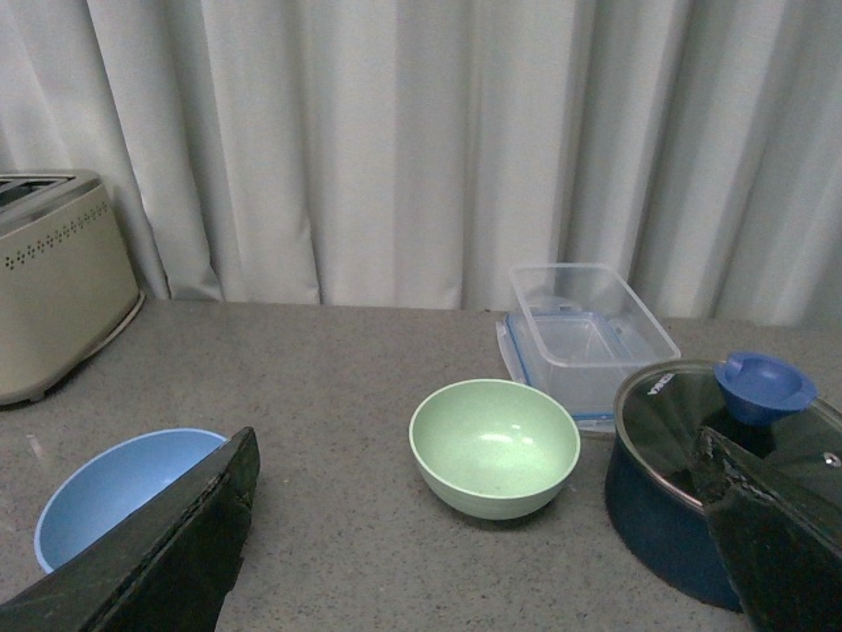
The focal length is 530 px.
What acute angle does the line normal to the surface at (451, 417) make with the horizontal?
27°.
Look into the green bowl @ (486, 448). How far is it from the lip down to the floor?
2.1 inches.
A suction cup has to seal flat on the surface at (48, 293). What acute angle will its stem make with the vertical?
87°.
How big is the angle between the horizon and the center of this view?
29°.
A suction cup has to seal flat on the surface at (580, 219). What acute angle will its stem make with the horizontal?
1°.
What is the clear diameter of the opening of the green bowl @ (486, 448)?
5.0 inches.
